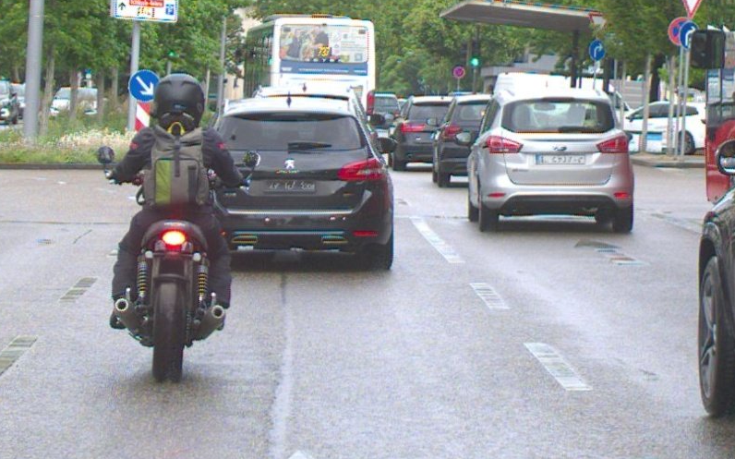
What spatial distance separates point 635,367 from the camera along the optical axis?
58.7ft

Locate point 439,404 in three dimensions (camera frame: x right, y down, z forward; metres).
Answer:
(0.35, 0.85, 15.50)

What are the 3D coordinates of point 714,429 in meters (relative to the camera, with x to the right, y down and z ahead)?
(1.60, 0.92, 14.71)

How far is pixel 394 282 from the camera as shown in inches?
1009

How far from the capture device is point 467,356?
18.4 metres

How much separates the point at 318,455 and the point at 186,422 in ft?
6.29

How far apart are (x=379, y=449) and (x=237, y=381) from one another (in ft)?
10.1

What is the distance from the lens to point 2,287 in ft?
78.5

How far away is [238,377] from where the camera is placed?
1703cm

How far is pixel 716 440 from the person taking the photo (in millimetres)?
14218

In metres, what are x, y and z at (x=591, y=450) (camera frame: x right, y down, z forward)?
(0.98, 0.96, 13.94)

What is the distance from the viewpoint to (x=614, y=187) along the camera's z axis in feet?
111

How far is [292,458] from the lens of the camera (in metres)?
13.5

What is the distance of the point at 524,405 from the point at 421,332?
16.1 ft

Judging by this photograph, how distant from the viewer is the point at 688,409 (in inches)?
615
